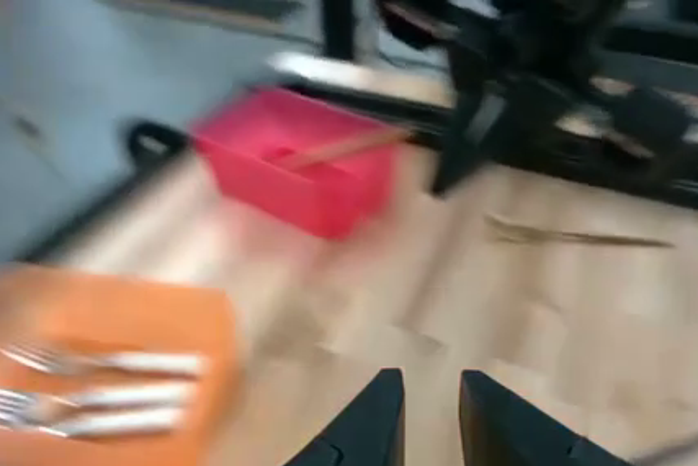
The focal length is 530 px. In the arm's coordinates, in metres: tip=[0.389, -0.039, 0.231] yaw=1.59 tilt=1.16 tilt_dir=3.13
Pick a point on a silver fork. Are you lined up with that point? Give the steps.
Silver fork: at (49, 360)
Going straight down, the gripper lands: below the picture
Gap right in the picture ~ -0.246 m
Gap up in the picture ~ 0.187 m
Picture right, in the arm's axes = (cos(yaw), sin(yaw)) = (cos(1.59), sin(1.59)) = (-0.019, 1.000)
Picture up, in the arm's axes = (-sin(yaw), cos(yaw)) = (-1.000, -0.019)
Move = gap right * picture right + gap up * picture up = -0.246 * (-0.019, 1.000) + 0.187 * (-1.000, -0.019) = (-0.182, -0.250) m
Target = tip + move = (0.389, -0.039) + (-0.182, -0.250) = (0.207, -0.289) m
Length of the move = sqrt((-0.182)**2 + (-0.250)**2) = 0.309 m
Lined up (within 0.02 m)? 0.309 >= 0.02, so no
